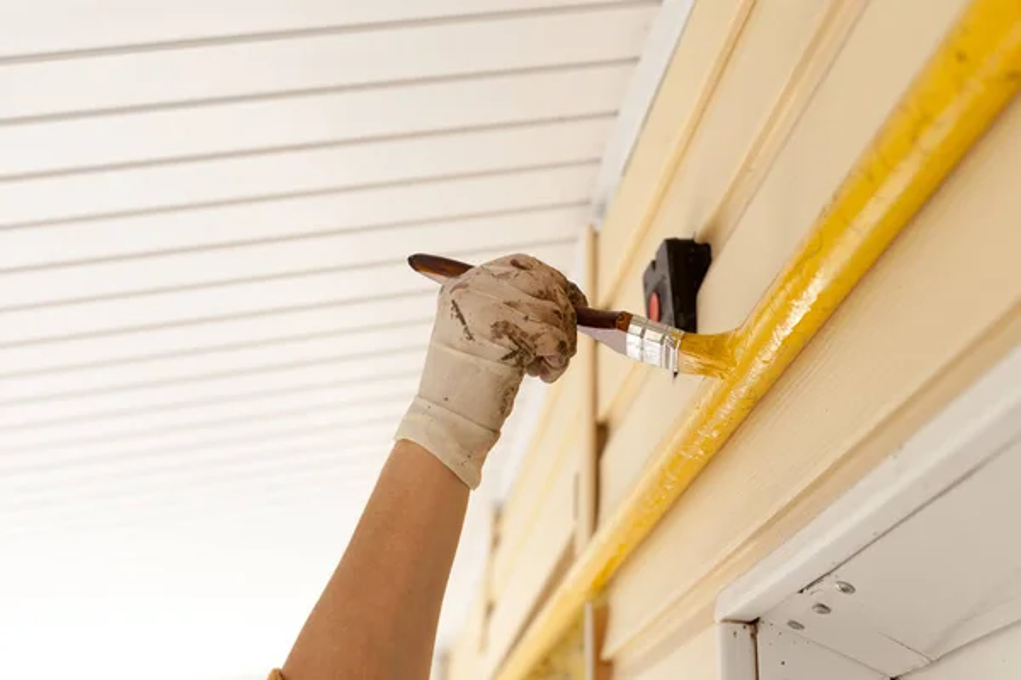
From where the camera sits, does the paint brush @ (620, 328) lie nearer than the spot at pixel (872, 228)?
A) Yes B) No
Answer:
B) No
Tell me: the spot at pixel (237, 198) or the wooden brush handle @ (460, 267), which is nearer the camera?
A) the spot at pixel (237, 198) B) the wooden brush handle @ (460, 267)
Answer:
B) the wooden brush handle @ (460, 267)
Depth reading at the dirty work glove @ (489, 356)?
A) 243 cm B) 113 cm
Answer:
B) 113 cm
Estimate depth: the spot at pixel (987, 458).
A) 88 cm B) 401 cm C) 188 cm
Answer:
A) 88 cm
